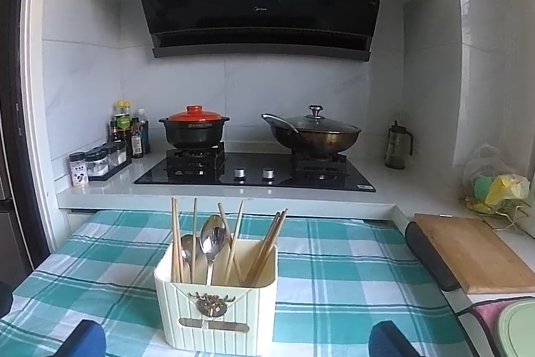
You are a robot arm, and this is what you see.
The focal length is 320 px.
compared to the red-lidded pot seen at (194, 129), is the wooden cutting board seen at (482, 263) closer to or farther from the camera?

closer

Pretend the robot grabs the wooden cutting board seen at (482, 263) and brings it to the red-lidded pot seen at (194, 129). Does the gripper carry it left or right in the frame?

left

Hey, can you tell me if the red-lidded pot seen at (194, 129) is narrower than 100 mm? Answer yes or no.

no

Up or down in the image: which way must the wooden cutting board seen at (482, 263) move to reach the red-lidded pot seen at (194, 129)?

up

